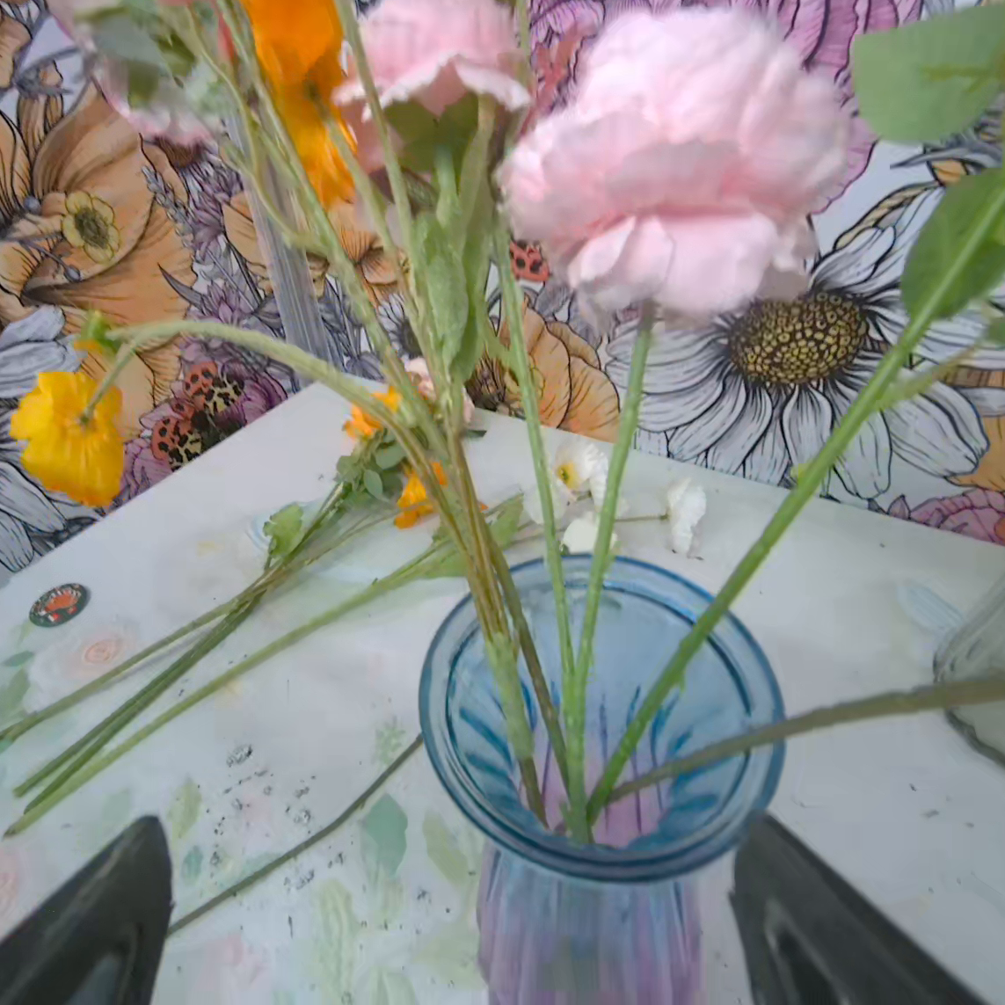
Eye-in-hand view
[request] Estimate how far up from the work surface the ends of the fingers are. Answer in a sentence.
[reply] To bring its tips level with the work surface, the hand must descend 10.6 inches.
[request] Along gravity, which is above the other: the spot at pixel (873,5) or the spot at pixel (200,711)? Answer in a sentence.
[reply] Of the spot at pixel (873,5) and the spot at pixel (200,711), the spot at pixel (873,5) is higher.
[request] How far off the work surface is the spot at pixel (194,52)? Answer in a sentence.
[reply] Relative to the work surface, the height of the spot at pixel (194,52) is 14.5 inches.
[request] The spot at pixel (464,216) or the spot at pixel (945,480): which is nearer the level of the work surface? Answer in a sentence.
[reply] Of the spot at pixel (464,216) and the spot at pixel (945,480), the spot at pixel (945,480) is lower.
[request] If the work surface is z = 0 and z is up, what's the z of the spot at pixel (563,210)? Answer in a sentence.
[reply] Relative to the work surface, the height of the spot at pixel (563,210) is 13.0 inches.
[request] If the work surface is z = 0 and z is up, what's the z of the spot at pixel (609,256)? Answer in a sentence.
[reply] Relative to the work surface, the height of the spot at pixel (609,256) is 12.7 inches.
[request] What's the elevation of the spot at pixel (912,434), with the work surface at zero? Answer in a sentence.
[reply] Measured up from the work surface, the spot at pixel (912,434) is at 2.5 inches.
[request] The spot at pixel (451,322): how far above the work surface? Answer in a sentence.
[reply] Measured up from the work surface, the spot at pixel (451,322) is at 11.9 inches.
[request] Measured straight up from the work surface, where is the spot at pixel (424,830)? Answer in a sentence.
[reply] The spot at pixel (424,830) is 0.0 inches above the work surface.
